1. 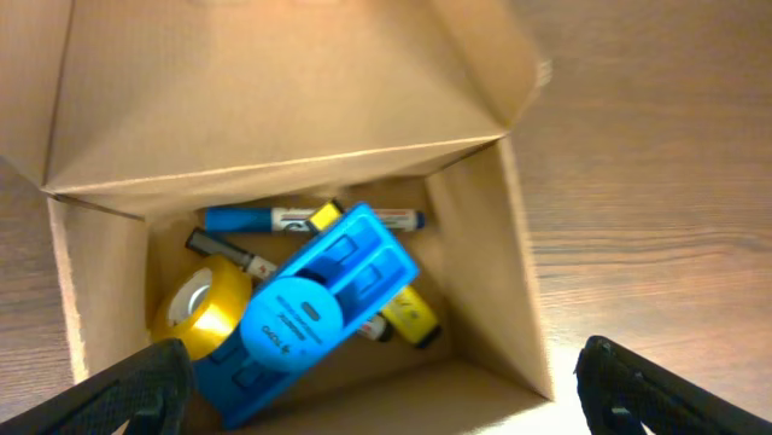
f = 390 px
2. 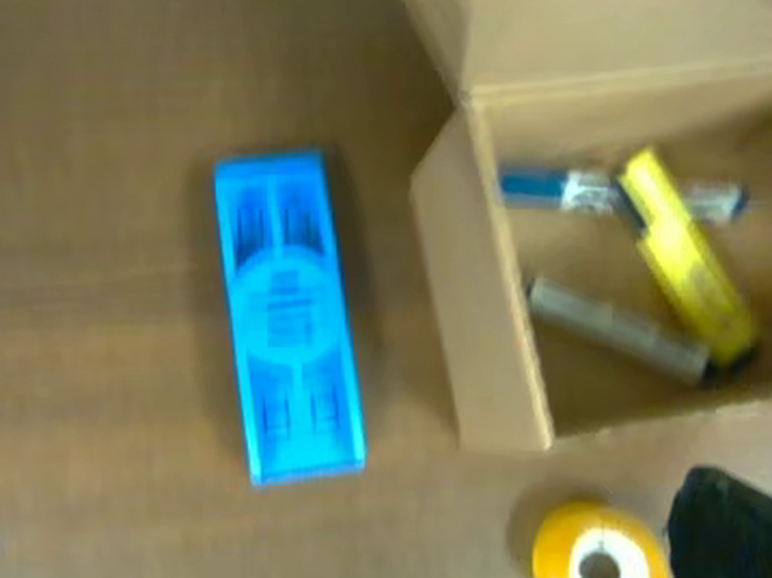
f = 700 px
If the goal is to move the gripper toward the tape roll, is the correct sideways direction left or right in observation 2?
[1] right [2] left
1
